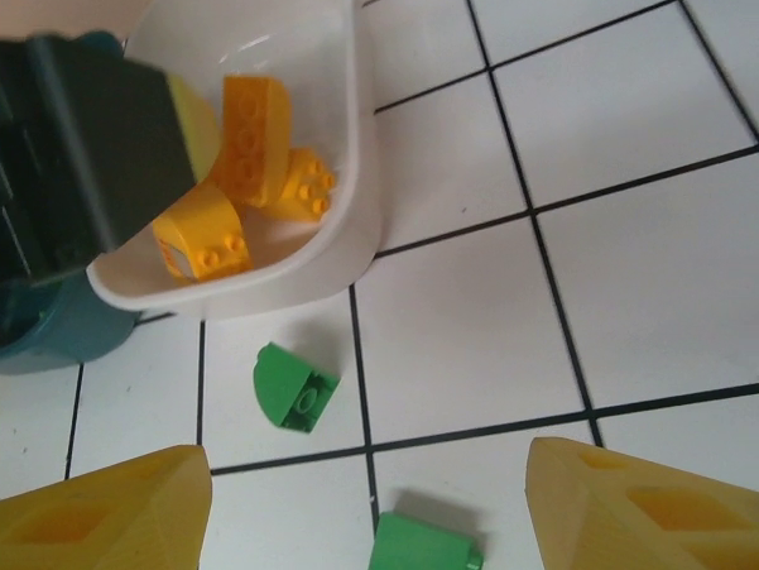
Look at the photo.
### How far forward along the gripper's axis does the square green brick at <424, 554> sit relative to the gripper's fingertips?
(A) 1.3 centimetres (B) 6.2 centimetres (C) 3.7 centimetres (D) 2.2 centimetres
(B) 6.2 centimetres

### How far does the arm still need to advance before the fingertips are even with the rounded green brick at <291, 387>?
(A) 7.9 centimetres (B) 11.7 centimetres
(B) 11.7 centimetres

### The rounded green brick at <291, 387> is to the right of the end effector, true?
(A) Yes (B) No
(B) No

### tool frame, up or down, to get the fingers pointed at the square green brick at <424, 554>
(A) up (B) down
(B) down

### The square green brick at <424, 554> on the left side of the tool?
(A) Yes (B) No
(B) No

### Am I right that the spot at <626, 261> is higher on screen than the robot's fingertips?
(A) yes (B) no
(A) yes

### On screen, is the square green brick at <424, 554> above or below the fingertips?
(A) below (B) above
(A) below

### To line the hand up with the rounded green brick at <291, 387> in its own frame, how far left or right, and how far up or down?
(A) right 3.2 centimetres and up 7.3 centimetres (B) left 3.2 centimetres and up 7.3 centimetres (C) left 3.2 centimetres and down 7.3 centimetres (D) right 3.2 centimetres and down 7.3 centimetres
(C) left 3.2 centimetres and down 7.3 centimetres

